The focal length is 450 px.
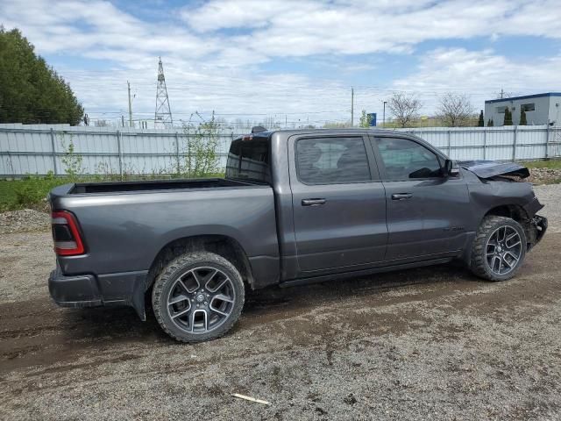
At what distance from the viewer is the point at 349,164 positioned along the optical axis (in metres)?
4.38

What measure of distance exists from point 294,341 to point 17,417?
6.59 feet

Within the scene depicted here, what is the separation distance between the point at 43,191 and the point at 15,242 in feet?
15.1

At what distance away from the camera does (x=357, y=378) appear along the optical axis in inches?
125

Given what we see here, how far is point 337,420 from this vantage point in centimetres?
270

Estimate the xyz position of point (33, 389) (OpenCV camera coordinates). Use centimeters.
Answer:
(-169, 123, 310)

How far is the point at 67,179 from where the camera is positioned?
13875 mm

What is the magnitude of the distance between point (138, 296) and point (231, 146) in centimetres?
217

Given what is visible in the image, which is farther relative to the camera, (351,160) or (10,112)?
(10,112)

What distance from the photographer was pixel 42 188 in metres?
12.5

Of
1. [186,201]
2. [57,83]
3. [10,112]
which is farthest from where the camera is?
[57,83]

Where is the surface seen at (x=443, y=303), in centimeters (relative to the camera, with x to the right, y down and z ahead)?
(165, 94, 455)

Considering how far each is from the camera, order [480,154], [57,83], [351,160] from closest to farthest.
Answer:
[351,160]
[480,154]
[57,83]

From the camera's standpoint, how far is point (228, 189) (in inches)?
152

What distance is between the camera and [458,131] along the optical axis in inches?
1080

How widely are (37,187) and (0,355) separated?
381 inches

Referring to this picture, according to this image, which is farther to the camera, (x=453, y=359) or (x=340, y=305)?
(x=340, y=305)

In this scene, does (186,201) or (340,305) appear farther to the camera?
(340,305)

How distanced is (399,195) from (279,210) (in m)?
1.29

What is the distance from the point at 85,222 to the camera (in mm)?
3361

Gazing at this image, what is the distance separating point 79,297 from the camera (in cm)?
346

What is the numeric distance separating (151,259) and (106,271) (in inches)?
13.5

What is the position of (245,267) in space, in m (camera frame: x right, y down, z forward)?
(-0.31, 0.50, 4.03)
